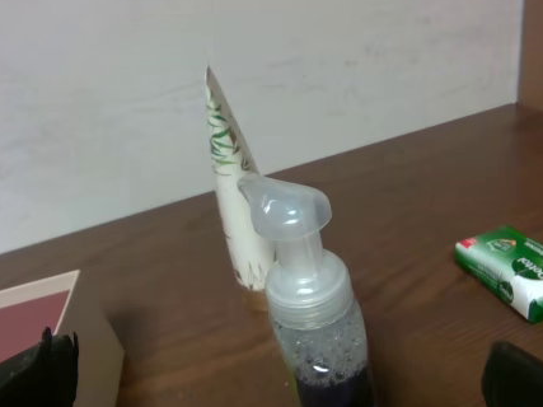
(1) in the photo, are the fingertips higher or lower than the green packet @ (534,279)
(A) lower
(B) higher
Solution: (A)
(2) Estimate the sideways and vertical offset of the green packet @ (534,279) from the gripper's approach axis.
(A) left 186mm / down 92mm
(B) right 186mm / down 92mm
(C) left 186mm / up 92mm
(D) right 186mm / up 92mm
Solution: (B)
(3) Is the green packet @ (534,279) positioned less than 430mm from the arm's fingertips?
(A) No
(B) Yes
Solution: (B)
